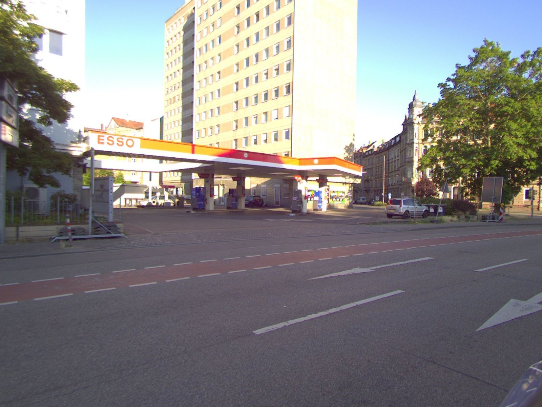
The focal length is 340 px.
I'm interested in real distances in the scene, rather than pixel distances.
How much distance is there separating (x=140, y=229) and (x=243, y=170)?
1835cm

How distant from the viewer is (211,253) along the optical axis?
375 inches

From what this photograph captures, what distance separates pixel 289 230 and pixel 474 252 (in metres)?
7.95

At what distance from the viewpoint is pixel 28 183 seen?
1635 centimetres

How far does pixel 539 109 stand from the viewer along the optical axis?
97.5 feet

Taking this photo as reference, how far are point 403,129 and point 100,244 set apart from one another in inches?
3152

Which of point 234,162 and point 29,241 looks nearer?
point 29,241

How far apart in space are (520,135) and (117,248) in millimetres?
32556

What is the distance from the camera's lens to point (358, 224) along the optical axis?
1961 centimetres

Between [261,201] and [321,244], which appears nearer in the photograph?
[321,244]

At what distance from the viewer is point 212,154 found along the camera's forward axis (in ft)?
71.8

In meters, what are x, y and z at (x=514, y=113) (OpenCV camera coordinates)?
(22.16, -7.93, 30.59)

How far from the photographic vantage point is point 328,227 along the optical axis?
17911mm

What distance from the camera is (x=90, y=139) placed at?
56.1 feet

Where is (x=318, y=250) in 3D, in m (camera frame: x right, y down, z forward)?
(1.47, 1.39, 10.47)

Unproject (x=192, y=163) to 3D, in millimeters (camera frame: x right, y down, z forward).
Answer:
(-6433, -3146, 27462)

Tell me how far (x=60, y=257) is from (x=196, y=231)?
19.9ft

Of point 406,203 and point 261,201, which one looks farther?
point 261,201

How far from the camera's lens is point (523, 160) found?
103ft

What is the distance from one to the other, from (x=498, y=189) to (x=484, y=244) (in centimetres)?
1839

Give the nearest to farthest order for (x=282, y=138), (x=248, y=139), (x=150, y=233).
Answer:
(x=150, y=233) < (x=282, y=138) < (x=248, y=139)

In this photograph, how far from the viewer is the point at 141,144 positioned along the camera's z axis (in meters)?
18.8

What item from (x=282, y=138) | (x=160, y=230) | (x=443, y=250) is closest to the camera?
(x=443, y=250)
